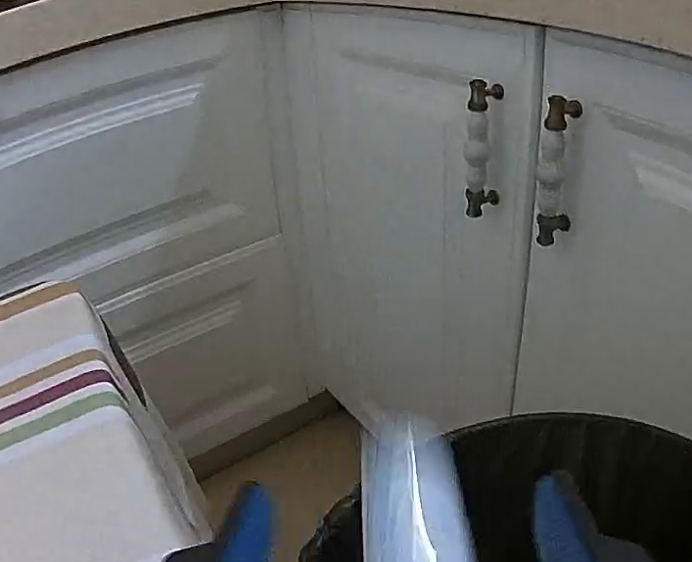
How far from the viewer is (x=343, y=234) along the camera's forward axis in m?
0.751

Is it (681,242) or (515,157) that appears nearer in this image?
(681,242)

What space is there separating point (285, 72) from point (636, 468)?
619mm

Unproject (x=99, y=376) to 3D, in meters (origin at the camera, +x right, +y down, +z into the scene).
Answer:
(-0.120, 0.043, 0.271)

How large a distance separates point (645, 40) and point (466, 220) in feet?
0.865

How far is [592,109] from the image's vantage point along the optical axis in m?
0.388

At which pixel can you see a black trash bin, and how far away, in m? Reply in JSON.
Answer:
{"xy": [628, 448], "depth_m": 0.300}

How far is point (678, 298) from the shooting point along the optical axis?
14.77 inches

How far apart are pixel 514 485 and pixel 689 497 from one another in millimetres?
104

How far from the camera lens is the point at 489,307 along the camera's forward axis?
1.838 feet

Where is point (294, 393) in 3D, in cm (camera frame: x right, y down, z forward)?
(-8.7, 18.3, 97.8)

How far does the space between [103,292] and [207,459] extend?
358 millimetres

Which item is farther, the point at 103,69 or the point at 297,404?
the point at 297,404

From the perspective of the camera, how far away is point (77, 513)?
0.655 feet

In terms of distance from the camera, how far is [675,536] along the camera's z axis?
11.36 inches

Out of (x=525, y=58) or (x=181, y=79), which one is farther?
(x=181, y=79)

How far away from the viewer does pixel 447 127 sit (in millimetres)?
523

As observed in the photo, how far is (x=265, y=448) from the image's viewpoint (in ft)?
3.287
